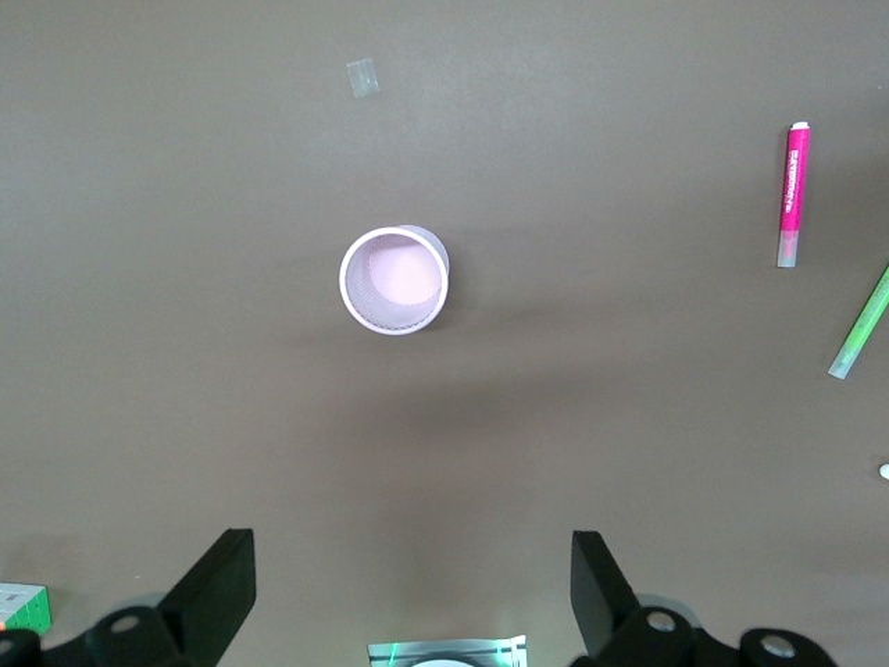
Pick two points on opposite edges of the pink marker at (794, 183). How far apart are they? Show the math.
Physical size ≈ 13.2 cm
Opposite edges: (787, 268), (800, 122)
Size in the image = √((800 − 787)² + (268 − 122)²) = 147 px
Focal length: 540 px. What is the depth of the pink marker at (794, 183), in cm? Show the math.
Distance = focal length × physical size / size in the image = 540 × 13.2 / 147 = 48.5 cm
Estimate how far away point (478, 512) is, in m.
0.606
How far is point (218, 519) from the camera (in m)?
0.622
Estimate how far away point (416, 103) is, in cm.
49.8
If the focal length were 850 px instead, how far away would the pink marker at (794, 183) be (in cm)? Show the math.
Distance = focal length × physical size / size in the image = 850 × 13.2 / 147 = 76.3 cm
